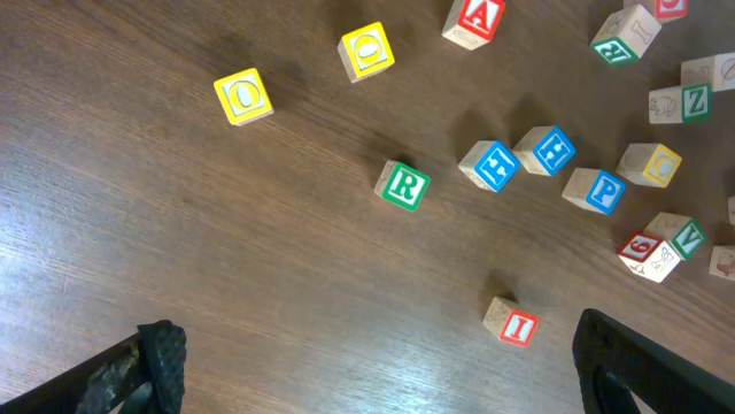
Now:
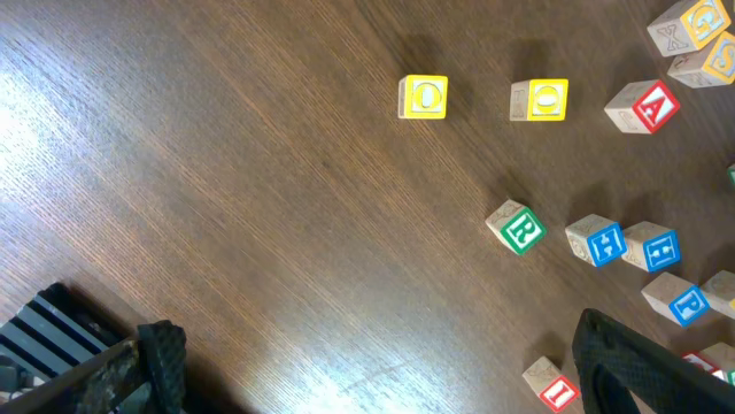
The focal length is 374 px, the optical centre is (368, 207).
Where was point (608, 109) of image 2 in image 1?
[445, 33]
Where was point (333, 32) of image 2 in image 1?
[132, 69]
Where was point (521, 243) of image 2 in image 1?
[410, 199]
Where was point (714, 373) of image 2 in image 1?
[660, 246]
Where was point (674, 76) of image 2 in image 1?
out of view
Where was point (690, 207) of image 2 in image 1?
[572, 96]
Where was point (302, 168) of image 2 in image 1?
[165, 213]
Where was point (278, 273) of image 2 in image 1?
[191, 324]
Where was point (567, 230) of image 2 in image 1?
[460, 167]
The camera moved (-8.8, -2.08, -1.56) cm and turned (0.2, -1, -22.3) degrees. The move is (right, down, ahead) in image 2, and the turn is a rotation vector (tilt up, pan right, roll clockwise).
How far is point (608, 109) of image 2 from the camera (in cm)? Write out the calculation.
Same point in image 1: (445, 33)
Lens distortion: small
Corrected for the turn = (445, 33) rotated by (-0.2, 1, 22.3) degrees = (512, 77)
Disparity in x = 512 - 608 = -96 px
Pixels from centre = 512 - 368 = 144 px
Depth = (focal length * move right - pixels from centre * move ahead) / disparity = (374 * (-8.8) - 144 * (-1.56)) / (-96) = (-3291.2 - (-224.64)) / (-96) = -3066.56 / (-96) = 31.9 cm
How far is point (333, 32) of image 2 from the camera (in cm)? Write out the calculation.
Same point in image 1: (132, 69)
Lens distortion: small
Corrected for the turn = (132, 69) rotated by (-0.2, 1, 22.3) degrees = (210, -5)
Disparity in x = 210 - 333 = -123 px
Pixels from centre = 210 - 368 = -158 px
Depth = (focal length * move right - pixels from centre * move ahead) / disparity = (374 * (-8.8) - (-158) * (-1.56)) / (-123) = (-3291.2 - 246.48) / (-123) = -3537.68 / (-123) = 28.8 cm
